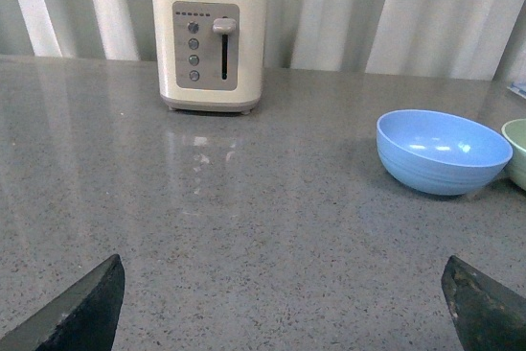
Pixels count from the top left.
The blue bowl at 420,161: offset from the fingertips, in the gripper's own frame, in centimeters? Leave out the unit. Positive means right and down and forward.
[15.9, 9.0, 25.0]
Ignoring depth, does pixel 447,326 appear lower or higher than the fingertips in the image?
Lower.
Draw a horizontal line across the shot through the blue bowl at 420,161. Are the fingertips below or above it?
Below.
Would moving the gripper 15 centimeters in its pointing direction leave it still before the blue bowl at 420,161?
Yes.
